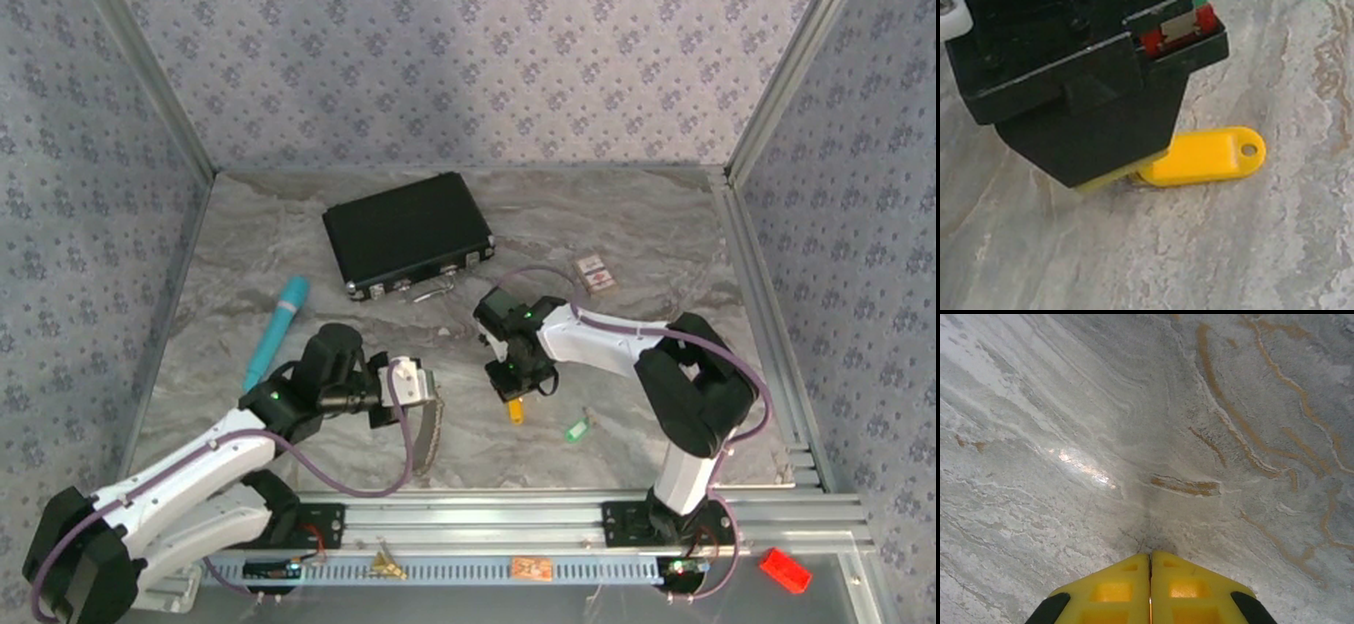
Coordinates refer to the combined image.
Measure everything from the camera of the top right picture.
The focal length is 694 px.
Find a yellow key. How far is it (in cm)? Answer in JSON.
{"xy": [1206, 157], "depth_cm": 25.7}
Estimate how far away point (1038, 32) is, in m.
0.170
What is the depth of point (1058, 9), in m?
0.173
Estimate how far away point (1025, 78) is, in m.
0.162
